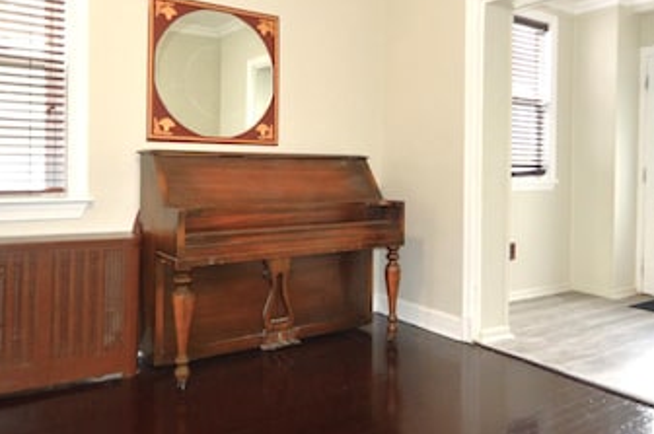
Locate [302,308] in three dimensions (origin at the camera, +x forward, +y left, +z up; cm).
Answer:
(346, 14, -54)

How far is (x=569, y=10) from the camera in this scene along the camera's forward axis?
4.47 m

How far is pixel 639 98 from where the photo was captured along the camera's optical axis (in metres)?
4.52

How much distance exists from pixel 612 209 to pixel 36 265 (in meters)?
4.13

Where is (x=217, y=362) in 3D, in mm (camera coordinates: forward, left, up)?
(3136, 588, -779)

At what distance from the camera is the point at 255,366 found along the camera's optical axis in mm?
3069

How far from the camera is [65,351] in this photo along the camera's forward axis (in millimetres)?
2752

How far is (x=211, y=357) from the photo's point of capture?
320 cm

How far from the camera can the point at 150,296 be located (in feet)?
9.75

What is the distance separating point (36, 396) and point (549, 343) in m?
2.78

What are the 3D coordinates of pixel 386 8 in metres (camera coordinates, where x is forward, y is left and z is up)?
(3.91, -0.44, 1.54)

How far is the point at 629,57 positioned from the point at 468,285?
265cm

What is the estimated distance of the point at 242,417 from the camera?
2472 mm

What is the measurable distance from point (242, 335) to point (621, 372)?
2047 millimetres

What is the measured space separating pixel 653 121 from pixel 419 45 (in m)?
2.33

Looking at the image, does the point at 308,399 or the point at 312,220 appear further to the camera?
the point at 312,220

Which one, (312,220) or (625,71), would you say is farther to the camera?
(625,71)

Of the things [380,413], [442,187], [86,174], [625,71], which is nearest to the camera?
[380,413]

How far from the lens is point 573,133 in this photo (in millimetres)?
4630

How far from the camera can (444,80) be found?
11.4 ft

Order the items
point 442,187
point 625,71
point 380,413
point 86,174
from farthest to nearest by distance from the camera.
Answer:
point 625,71 > point 442,187 > point 86,174 > point 380,413

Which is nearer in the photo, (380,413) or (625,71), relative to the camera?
(380,413)

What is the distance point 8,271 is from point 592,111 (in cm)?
433
